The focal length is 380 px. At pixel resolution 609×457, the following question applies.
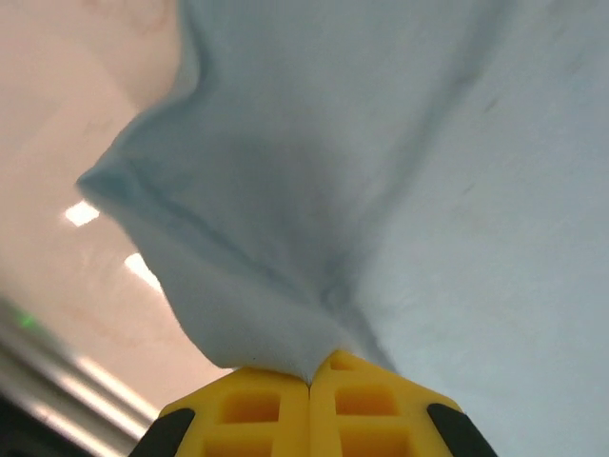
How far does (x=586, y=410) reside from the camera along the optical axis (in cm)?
27.0

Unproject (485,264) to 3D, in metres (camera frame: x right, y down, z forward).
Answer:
(0.112, 0.022, 0.231)

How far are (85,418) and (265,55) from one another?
22.8cm

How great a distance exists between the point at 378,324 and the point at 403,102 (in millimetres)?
130

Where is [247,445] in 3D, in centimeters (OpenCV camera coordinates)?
(-0.9, 3.5, 6.0)

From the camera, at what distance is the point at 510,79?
0.21 m

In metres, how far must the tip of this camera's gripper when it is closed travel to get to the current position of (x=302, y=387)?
0.02

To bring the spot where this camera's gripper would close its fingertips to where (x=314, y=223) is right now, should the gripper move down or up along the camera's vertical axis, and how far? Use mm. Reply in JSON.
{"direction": "up", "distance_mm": 37}

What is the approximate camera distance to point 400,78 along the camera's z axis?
0.652 feet

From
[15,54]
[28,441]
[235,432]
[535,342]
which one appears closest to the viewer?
[235,432]

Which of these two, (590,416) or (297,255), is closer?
(297,255)

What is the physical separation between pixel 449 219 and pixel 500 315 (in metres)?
0.08

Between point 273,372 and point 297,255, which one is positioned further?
point 297,255

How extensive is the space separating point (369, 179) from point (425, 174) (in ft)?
0.11

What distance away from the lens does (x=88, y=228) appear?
193mm

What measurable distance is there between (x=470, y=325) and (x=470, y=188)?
88mm

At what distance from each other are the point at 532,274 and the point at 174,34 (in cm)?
24.9

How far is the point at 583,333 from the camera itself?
9.96 inches

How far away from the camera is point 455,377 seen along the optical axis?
0.807 feet

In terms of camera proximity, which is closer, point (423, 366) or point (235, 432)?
point (235, 432)

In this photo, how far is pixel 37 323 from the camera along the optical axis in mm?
201

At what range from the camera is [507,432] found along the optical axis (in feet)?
0.87

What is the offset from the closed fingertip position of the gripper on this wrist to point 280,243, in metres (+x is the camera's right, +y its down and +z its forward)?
(-0.015, -0.026, 0.116)

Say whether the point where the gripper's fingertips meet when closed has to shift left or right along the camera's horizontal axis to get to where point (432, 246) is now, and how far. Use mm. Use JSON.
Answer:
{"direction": "right", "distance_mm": 74}

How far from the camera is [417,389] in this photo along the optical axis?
68mm

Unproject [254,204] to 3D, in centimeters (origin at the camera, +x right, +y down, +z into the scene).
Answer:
(-2.7, -1.3, 20.4)

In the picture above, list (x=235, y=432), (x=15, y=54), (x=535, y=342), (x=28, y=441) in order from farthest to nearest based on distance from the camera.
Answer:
1. (x=535, y=342)
2. (x=28, y=441)
3. (x=15, y=54)
4. (x=235, y=432)
